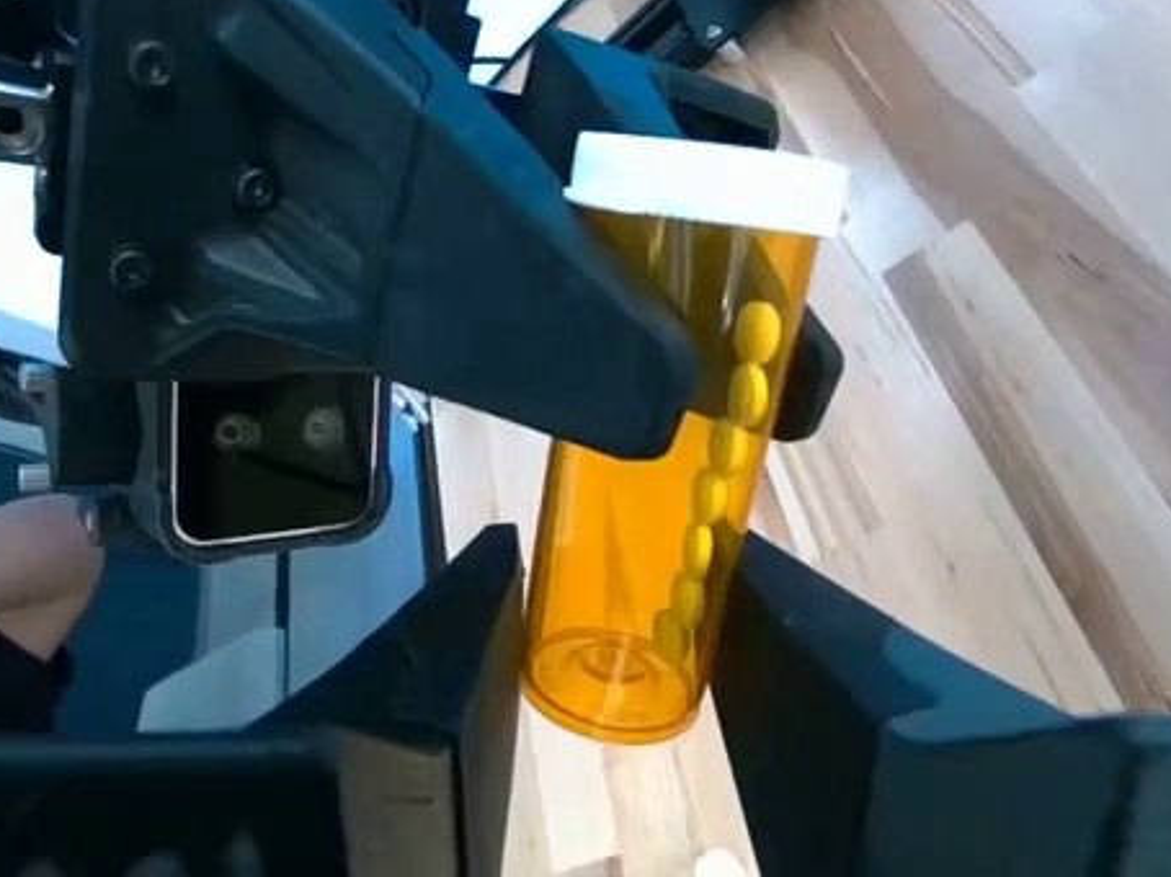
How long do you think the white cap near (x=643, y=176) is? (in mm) 27 mm.
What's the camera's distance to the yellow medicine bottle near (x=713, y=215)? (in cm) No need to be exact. 8 cm.
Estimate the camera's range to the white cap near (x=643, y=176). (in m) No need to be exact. 0.08 m.
